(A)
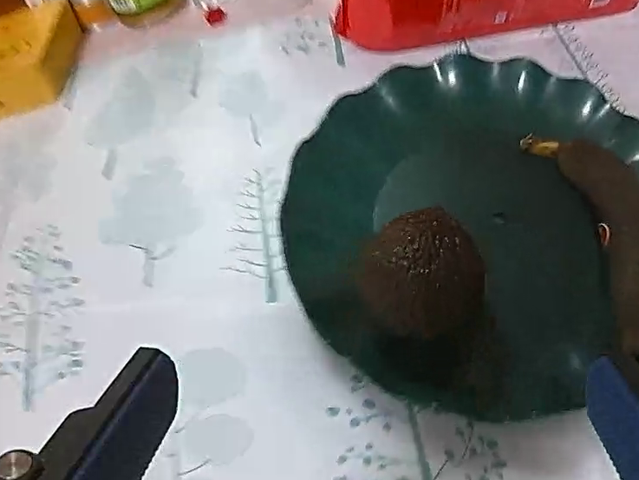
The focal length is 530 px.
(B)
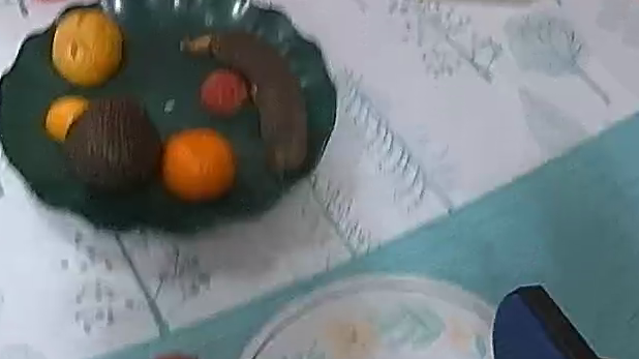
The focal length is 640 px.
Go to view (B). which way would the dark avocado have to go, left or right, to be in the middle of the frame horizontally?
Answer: Right.
